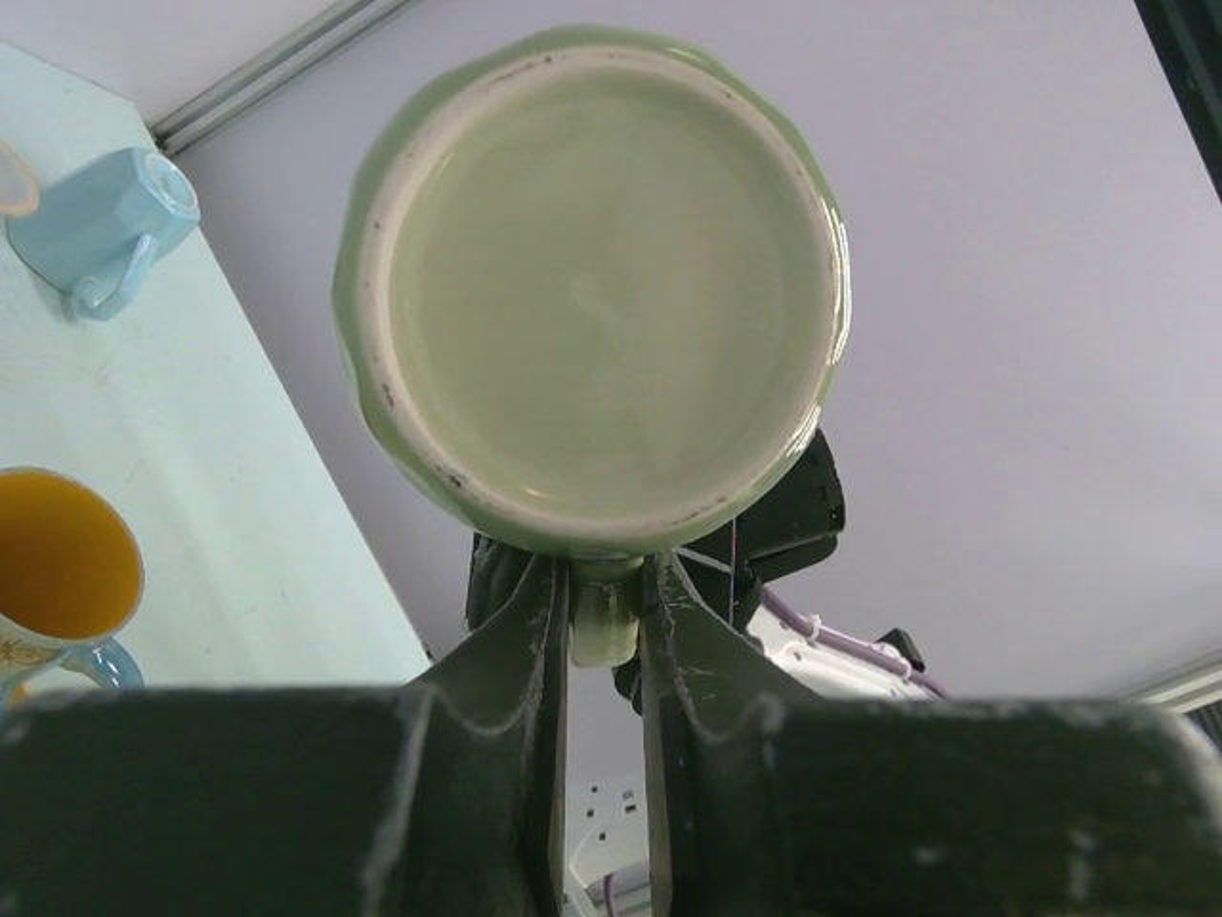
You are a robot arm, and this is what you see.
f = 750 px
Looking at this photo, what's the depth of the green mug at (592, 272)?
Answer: 0.107 meters.
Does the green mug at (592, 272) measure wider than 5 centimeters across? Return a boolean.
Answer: True
